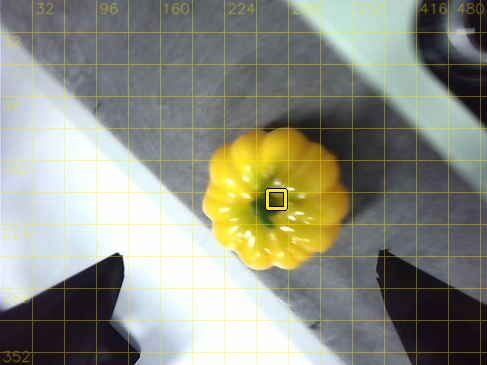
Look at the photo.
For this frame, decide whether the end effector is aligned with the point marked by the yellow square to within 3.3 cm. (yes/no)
yes

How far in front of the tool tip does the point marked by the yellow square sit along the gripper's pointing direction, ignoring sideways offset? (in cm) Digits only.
5.9

